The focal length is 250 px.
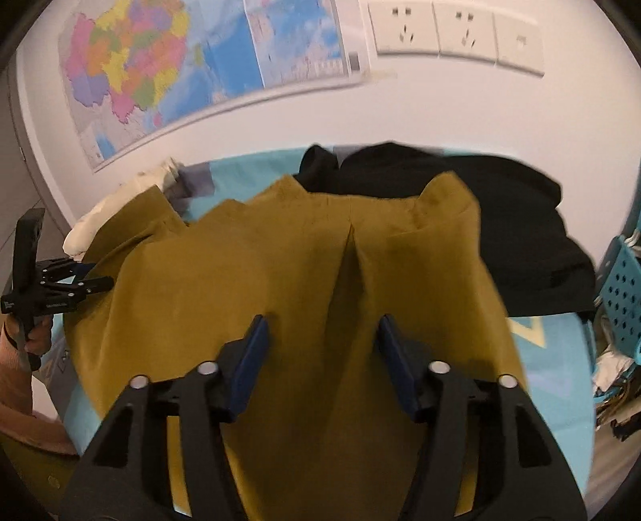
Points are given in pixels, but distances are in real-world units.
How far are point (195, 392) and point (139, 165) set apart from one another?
2.154 feet

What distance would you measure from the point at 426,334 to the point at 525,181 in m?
0.285

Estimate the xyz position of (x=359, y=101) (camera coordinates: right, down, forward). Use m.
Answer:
(0.056, -0.227, 0.301)

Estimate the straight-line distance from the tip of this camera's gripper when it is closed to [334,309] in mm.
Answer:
12

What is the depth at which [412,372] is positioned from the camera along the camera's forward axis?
7.4 centimetres

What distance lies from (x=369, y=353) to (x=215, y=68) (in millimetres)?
447

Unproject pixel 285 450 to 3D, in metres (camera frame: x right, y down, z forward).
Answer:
(-0.016, 0.088, 0.088)

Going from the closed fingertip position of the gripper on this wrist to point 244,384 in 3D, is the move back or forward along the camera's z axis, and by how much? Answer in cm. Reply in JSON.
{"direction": "back", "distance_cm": 5.3}

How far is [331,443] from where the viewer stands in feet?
0.294

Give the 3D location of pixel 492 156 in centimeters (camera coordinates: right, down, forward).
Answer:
(23.2, -13.8, 25.2)

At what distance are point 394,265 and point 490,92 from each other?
30.9 cm

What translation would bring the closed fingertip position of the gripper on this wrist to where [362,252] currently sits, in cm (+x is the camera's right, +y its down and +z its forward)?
(2.5, -4.1, 2.1)

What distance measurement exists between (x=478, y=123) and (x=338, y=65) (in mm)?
217

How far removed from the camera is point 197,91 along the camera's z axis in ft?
1.055

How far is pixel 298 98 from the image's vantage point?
1.087 feet

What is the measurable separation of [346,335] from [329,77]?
34.8 centimetres

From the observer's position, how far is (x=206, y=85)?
1.025 feet

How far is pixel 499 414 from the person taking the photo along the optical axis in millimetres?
47

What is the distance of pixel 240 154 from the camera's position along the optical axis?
400mm

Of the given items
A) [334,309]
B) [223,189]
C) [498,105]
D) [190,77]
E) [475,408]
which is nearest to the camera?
[475,408]

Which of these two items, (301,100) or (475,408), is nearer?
(475,408)

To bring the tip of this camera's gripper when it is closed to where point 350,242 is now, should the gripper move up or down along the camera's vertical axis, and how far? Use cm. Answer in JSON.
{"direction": "up", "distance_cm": 4.7}

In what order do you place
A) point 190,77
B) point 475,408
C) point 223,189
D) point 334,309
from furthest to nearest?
point 223,189 > point 190,77 > point 334,309 > point 475,408

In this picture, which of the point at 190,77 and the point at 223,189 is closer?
the point at 190,77

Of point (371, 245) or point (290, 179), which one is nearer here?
point (371, 245)

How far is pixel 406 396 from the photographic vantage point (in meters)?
0.071

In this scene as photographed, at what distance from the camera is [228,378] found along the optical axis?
0.233 feet
